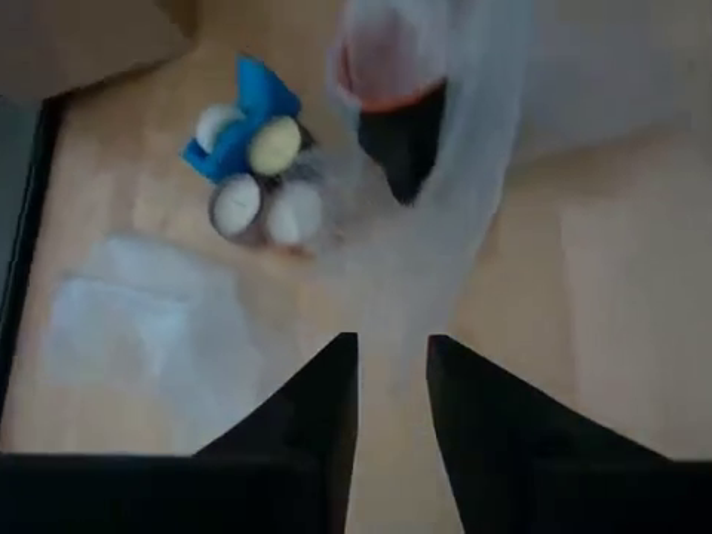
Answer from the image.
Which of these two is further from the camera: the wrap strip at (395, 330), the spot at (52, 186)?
The spot at (52, 186), I'd say.
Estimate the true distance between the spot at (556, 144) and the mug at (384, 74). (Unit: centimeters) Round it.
Straight line: 14cm.
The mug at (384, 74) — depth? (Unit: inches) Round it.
Approximately 13in.
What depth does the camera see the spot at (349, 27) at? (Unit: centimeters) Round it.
33cm or so.
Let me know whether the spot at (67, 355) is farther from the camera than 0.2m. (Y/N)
Y
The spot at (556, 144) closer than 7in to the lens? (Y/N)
N
